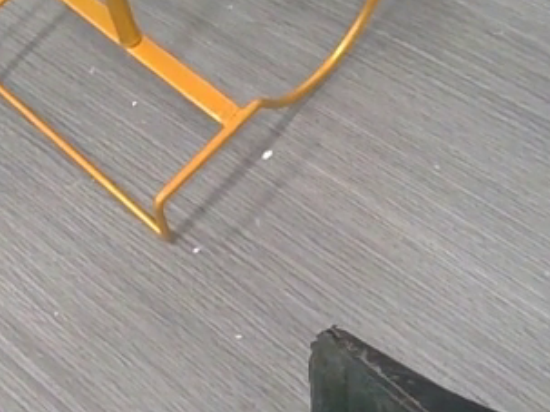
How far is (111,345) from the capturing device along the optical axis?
1.240ft

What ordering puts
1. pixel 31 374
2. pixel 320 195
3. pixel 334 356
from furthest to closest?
pixel 320 195
pixel 31 374
pixel 334 356

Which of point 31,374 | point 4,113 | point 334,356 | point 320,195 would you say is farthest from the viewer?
point 4,113

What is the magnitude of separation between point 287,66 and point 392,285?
13.3 centimetres

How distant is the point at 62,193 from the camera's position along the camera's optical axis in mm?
413

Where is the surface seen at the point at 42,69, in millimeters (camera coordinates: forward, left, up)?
(446, 135, 80)

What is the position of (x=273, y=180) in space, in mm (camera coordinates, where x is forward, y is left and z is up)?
(410, 3, 13)

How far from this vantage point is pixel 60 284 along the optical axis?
0.392 m

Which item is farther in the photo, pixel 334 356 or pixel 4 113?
pixel 4 113

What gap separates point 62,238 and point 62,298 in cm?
3.3

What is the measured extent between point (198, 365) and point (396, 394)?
272 millimetres

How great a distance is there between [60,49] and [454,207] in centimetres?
23.4

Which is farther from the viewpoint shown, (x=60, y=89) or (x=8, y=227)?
(x=60, y=89)

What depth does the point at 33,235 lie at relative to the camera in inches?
15.92

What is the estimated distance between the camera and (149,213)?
40.6 cm

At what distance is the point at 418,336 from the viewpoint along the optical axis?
1.229ft

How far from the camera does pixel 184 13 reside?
0.455 meters

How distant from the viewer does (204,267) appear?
1.288ft

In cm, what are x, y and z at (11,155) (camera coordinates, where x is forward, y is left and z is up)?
(42.5, 14.7, 2.9)

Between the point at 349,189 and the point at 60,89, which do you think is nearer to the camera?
the point at 349,189

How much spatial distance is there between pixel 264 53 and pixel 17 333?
0.659 ft

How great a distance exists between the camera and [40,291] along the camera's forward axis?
15.40 inches

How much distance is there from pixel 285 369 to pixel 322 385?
0.232 m
